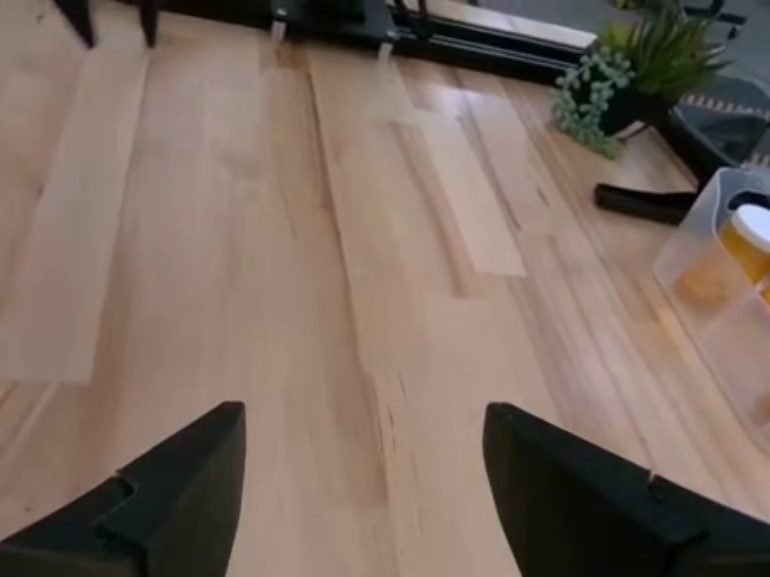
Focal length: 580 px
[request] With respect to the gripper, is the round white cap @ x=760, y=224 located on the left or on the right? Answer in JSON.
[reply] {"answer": "right"}
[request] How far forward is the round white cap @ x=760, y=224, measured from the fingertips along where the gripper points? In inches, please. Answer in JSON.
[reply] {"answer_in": 11.1}
